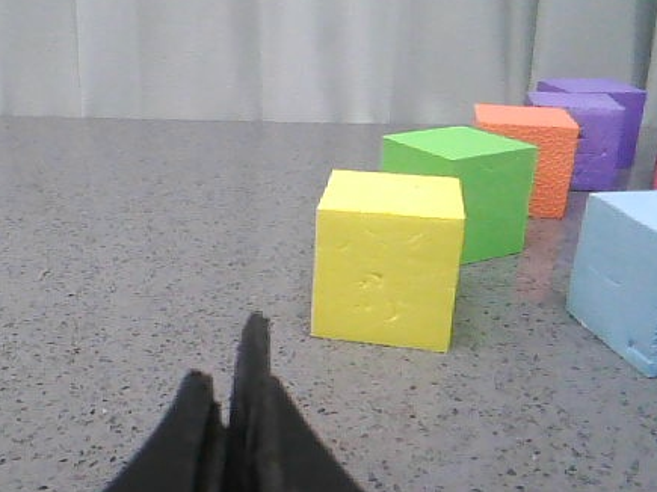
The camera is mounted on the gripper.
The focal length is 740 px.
Question: A caption banner slides in from one edge of the photo. From which edge, bottom or top, must it come to cover the big orange cube at column 545, row 127 before the yellow cube at column 387, row 228? Return JSON.
Answer: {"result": "top"}

Question: If a grayscale depth render shows close things white and distant things black, which would be whiter, the big orange cube at column 545, row 127 or the yellow cube at column 387, row 228? Return JSON.
Answer: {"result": "the yellow cube"}

Question: Using column numbers that increase to the right, is the column of the yellow cube at column 387, row 228 the bigger number compared with the big orange cube at column 545, row 127? Return JSON.
Answer: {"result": "no"}

Question: Suppose the big orange cube at column 545, row 127 were placed in the yellow cube at column 387, row 228's spot. Would it appear smaller in the camera image than it does now? Return JSON.
Answer: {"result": "no"}

Question: Suppose I rotate this shot 90° clockwise to make it portrait. Will the big orange cube at column 545, row 127 sit higher or lower in the frame than the yellow cube at column 387, row 228? Return JSON.
Answer: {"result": "lower"}

